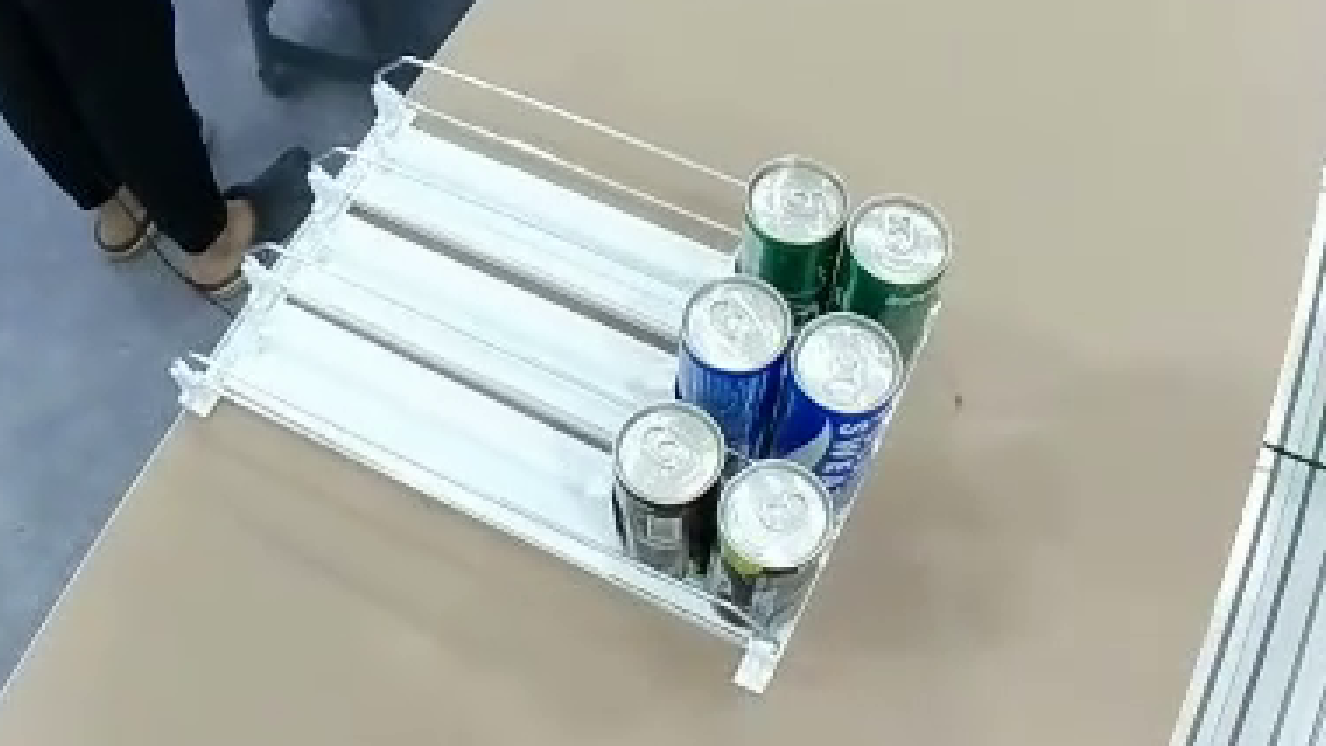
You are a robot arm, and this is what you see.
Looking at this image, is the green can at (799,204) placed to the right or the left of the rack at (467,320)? right
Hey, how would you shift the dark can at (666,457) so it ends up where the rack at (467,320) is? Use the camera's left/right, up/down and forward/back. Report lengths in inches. 4.2 left / 3.0 up / 6.6 forward
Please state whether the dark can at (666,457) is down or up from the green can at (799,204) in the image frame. down
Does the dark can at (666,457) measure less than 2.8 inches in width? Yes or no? Yes.
